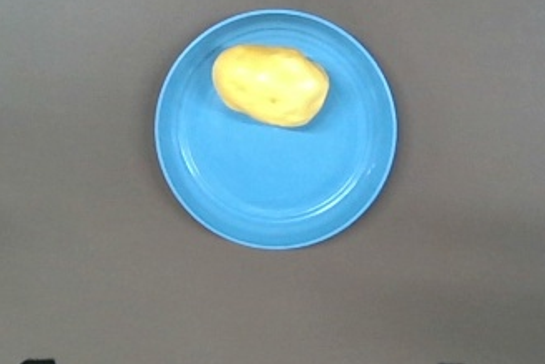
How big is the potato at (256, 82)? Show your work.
Actual size ~ 8.8 cm
Edge pixels: (214, 77), (327, 93)
Size in the image = sqrt((327 - 214)**2 + (93 - 77)**2) = 114 px
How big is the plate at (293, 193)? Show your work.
Actual size ~ 20.1 cm
Edge pixels: (153, 129), (397, 129)
Size in the image = 397 - 153 = 244 px
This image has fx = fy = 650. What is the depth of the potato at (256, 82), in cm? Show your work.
Depth = focal length * actual size / size in the image = 650 * 8.8 / 114 = 50.2 cm
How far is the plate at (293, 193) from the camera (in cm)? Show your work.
Depth = focal length * actual size / size in the image = 650 * 20.1 / 244 = 53.5 cm
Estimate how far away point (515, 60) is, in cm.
53.9
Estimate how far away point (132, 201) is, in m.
0.562
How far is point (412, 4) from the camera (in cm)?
53.4
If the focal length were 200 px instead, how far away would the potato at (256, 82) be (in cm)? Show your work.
Depth = focal length * actual size / size in the image = 200 * 8.8 / 114 = 15.4 cm
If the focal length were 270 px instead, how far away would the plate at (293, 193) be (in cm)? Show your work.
Depth = focal length * actual size / size in the image = 270 * 20.1 / 244 = 22.2 cm
